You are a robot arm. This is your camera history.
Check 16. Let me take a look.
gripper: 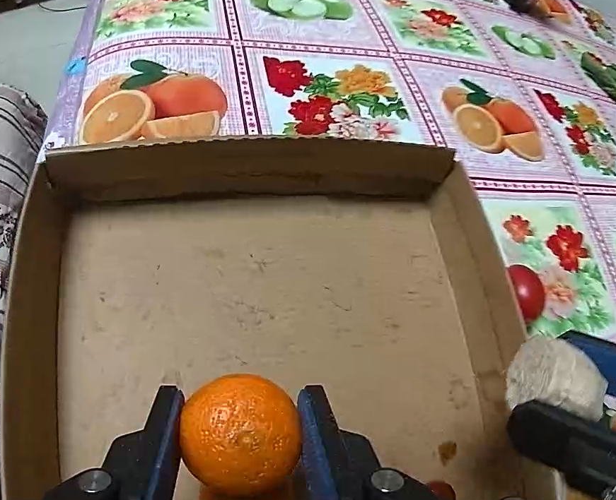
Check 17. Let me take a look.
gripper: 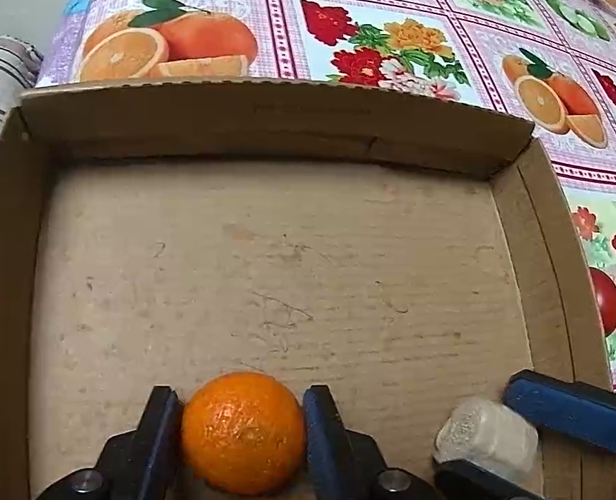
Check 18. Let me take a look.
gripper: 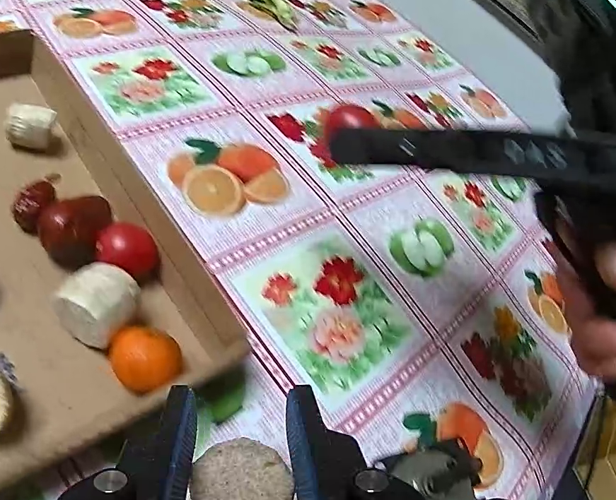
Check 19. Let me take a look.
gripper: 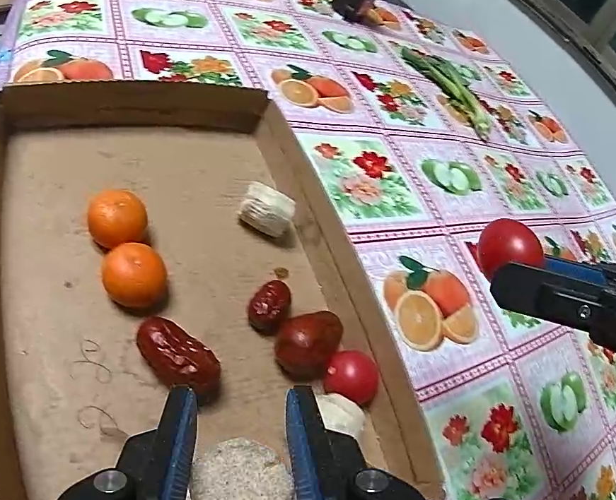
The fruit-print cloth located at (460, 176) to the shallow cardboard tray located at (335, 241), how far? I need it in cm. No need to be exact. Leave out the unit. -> 24
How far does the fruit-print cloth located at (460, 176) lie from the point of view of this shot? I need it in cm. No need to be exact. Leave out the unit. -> 45
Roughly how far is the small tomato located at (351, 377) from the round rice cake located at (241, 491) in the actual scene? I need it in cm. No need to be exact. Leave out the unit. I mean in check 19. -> 14
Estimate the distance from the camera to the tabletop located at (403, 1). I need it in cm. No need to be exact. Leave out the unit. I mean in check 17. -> 25
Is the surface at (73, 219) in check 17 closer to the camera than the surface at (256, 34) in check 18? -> Yes.
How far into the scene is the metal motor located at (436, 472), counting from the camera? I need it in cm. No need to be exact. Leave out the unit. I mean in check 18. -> 17
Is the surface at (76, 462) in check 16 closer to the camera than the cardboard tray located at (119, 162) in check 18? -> Yes.
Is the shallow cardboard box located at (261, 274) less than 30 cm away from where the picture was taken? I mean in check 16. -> Yes.
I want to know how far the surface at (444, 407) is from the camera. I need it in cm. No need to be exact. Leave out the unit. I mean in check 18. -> 27
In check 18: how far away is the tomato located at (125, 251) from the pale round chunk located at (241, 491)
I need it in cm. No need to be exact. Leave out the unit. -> 15
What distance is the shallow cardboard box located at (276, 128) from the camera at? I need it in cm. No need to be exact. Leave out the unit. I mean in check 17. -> 15
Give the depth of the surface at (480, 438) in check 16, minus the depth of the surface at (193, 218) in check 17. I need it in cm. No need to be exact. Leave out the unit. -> 4
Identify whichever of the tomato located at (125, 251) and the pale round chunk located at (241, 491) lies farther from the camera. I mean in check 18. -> tomato
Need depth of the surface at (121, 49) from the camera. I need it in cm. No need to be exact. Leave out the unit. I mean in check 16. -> 26
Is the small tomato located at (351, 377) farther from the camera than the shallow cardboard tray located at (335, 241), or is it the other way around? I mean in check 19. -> shallow cardboard tray
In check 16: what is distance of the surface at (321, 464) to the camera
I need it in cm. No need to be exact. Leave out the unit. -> 9
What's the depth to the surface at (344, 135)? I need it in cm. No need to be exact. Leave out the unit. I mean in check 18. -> 19
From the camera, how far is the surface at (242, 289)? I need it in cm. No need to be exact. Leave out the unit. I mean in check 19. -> 26
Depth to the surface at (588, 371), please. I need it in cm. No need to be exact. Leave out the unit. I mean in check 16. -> 11
